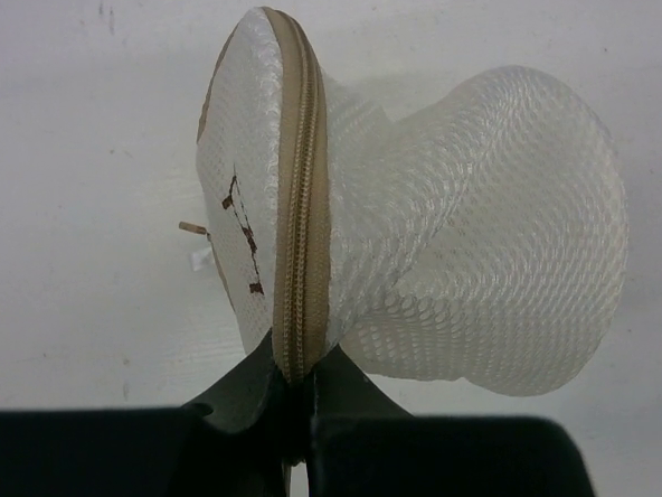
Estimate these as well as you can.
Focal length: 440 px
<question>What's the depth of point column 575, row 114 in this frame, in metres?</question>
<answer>0.166 metres</answer>
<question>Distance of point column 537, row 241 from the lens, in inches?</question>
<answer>6.1 inches</answer>
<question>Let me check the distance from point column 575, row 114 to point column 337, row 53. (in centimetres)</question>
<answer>19.0 centimetres</answer>
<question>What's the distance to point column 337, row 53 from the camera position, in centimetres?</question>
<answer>30.9 centimetres</answer>
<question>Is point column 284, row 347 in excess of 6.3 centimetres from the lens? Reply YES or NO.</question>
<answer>YES</answer>
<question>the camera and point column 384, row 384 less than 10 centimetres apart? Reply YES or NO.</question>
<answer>NO</answer>
